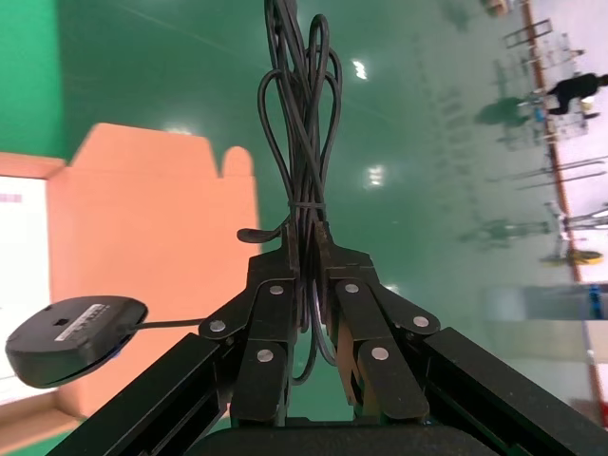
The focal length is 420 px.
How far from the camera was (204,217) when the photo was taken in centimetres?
48.6

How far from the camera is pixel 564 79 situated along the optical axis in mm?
3405

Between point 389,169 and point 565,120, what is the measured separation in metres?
3.094

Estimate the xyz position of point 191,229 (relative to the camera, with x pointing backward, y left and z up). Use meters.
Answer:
(-0.469, 0.129, -0.002)

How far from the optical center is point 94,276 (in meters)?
0.378

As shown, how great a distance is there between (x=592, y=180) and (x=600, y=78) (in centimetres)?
77.2

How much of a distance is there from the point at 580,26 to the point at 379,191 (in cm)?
342.1

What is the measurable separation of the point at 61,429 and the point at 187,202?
252 mm

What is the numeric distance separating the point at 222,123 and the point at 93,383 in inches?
15.94

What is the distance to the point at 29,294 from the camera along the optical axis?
370mm

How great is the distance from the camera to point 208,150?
0.506 m

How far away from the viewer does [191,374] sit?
0.085 m

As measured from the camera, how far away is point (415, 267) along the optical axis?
103.9 centimetres

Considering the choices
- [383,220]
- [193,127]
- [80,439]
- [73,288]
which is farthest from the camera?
[383,220]

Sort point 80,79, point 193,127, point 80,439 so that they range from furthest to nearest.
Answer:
point 193,127 → point 80,79 → point 80,439

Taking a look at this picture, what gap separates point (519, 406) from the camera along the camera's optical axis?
0.256ft

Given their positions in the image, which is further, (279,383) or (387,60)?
(387,60)

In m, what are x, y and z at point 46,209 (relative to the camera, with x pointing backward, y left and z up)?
(-0.390, 0.253, 0.018)

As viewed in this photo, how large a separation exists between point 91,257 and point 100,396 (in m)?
0.128

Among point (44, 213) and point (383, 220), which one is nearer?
point (44, 213)

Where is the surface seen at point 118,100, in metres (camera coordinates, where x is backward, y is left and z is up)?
(-0.498, 0.229, 0.158)

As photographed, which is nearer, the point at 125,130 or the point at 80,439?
the point at 80,439

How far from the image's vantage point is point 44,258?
1.253 ft
